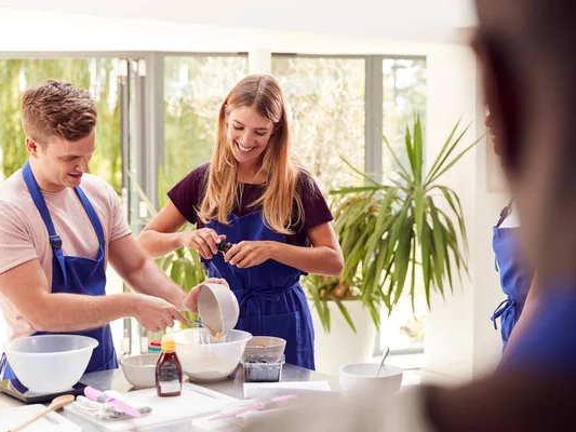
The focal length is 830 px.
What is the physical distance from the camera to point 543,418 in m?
0.24

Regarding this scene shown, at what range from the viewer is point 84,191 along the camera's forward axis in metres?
2.60

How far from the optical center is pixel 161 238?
3014 mm

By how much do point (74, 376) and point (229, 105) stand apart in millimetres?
1220

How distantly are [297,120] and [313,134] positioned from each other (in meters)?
0.15

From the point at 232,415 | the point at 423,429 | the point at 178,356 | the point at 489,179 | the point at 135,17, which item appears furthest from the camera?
the point at 135,17

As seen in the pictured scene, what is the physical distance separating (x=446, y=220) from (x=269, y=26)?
163cm

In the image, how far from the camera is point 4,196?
234 cm

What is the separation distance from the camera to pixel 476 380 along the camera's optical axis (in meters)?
0.25

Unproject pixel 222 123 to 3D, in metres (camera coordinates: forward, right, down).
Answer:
(3.04, -0.24, -0.34)

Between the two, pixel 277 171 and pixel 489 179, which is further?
pixel 277 171

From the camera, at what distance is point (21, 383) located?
221cm

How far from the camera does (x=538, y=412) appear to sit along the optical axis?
241mm

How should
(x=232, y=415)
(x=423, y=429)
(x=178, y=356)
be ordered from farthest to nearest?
1. (x=178, y=356)
2. (x=232, y=415)
3. (x=423, y=429)

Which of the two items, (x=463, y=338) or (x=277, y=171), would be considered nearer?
(x=277, y=171)

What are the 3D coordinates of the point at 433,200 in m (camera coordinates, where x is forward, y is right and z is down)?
(5.49, 0.96, -0.10)

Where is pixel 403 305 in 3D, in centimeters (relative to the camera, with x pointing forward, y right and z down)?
(624, 87, 67)

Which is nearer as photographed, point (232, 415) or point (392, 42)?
point (232, 415)

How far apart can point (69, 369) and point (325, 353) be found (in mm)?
3390

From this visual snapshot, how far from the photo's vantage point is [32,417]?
1.93m

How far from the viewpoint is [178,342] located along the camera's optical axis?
234 cm

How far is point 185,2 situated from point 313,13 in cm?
75

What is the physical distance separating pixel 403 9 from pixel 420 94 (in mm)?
1696
